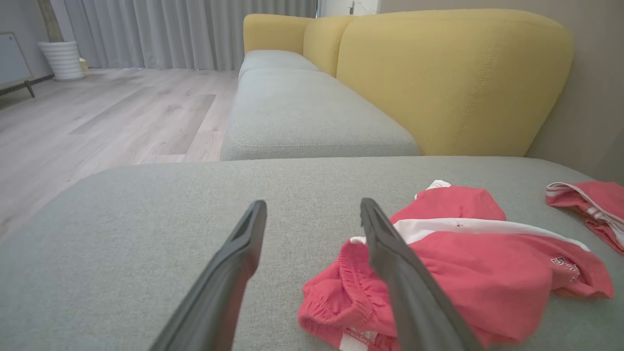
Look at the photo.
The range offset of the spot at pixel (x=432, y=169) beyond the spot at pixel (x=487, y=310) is 0.9 feet.
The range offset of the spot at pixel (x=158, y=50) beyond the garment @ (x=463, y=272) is 9.5 feet.
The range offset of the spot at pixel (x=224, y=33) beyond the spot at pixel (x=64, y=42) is 3.0 feet.
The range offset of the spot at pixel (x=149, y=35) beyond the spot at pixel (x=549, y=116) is 7.6 feet.
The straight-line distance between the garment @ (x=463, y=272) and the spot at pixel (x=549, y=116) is 2.6 feet.
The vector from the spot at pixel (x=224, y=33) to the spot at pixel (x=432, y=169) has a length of 11.9 feet.
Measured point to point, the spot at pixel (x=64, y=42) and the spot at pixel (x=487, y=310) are 12.1 feet apart.
